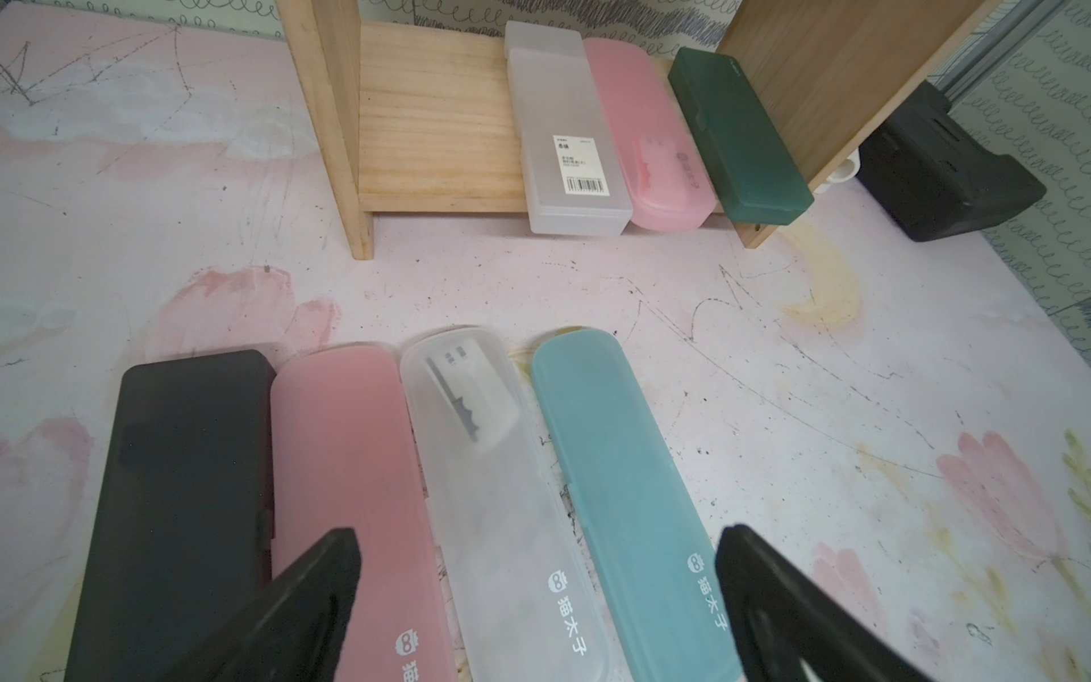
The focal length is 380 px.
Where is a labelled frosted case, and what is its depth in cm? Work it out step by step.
Pixel: (517, 572)
Edge pixels: (434, 530), (558, 497)
Size in pixels = √((558 - 434)² + (530 - 497)²) = 128 px
Real size ≈ 7.9 cm
Depth = focal length × real size / size in pixels = 380 × 7.9 / 128 = 23.5 cm
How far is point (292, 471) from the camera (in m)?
0.217
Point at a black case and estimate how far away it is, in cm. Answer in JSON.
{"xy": [179, 566], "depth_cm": 18.3}
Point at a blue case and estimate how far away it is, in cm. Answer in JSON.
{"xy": [649, 545], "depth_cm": 24.4}
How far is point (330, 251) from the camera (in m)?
0.306
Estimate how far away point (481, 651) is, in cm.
19.8
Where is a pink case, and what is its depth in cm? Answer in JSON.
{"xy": [346, 470], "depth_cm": 22.3}
